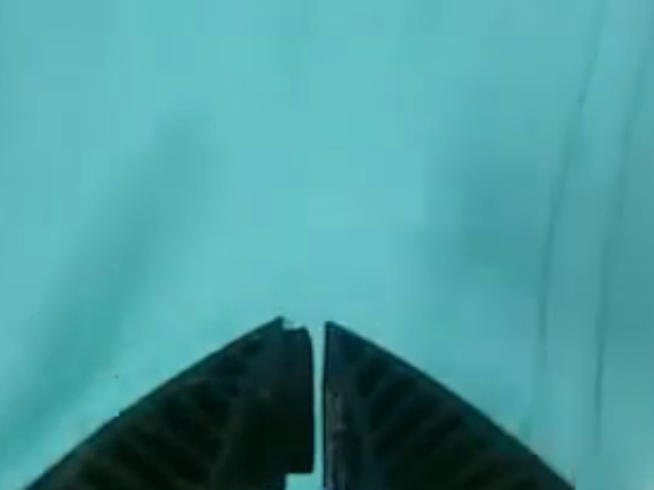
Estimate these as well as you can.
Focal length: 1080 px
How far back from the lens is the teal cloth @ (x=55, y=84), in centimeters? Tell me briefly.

The teal cloth @ (x=55, y=84) appears at a camera distance of 16.6 cm.

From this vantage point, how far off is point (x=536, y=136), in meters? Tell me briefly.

In this image, the depth of point (x=536, y=136) is roughly 0.161 m.

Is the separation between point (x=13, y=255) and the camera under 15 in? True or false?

true

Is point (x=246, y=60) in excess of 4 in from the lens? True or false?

true

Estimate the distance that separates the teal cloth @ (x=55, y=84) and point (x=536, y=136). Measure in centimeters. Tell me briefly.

The direct distance between the teal cloth @ (x=55, y=84) and point (x=536, y=136) works out to 7.3 cm.

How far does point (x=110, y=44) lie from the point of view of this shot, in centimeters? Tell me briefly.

The estimated depth of point (x=110, y=44) from the camera is 16.4 cm.

